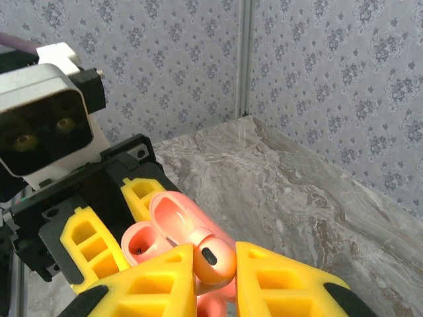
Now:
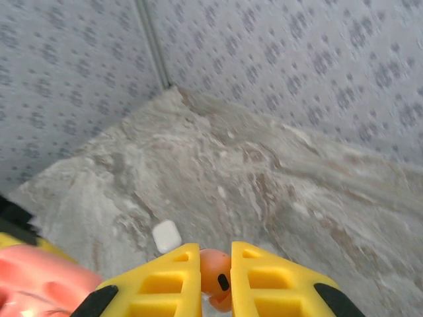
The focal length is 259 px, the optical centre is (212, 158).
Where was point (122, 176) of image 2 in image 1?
[186, 181]
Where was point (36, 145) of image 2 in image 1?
[118, 131]
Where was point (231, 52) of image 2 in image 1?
[320, 98]
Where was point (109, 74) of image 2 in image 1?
[198, 89]
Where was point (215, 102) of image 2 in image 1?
[287, 140]
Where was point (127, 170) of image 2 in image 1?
[191, 176]
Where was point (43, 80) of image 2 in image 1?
[145, 79]
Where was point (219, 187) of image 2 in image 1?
[278, 220]
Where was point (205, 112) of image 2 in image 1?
[276, 147]
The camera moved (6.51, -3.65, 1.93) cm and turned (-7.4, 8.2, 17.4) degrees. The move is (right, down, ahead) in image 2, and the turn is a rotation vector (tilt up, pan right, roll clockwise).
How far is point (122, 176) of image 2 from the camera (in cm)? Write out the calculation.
Same point in image 1: (186, 181)
Lens distortion: small
Without the rotation = (186, 181) rotated by (7.4, -8.2, -17.4) degrees = (152, 161)
Parallax in x = 152 − 122 = 30 px
Pixels from centre = 152 − 212 = -60 px
Depth = (focal length × move right − pixels from centre × move ahead) ÷ parallax = (259 × 6.51 − (-60) × 1.93) ÷ 30 = (1686.09 − (-115.8)) ÷ 30 = 1801.89 ÷ 30 = 60.1 cm
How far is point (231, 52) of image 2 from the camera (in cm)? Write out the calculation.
Same point in image 1: (320, 98)
Lens distortion: small
Without the rotation = (320, 98) rotated by (7.4, -8.2, -17.4) degrees = (256, 41)
Parallax in x = 256 − 231 = 25 px
Pixels from centre = 256 − 212 = 44 px
Depth = (focal length × move right − pixels from centre × move ahead) ÷ parallax = (259 × 6.51 − 44 × 1.93) ÷ 25 = (1686.09 − 84.92) ÷ 25 = 1601.17 ÷ 25 = 64.0 cm
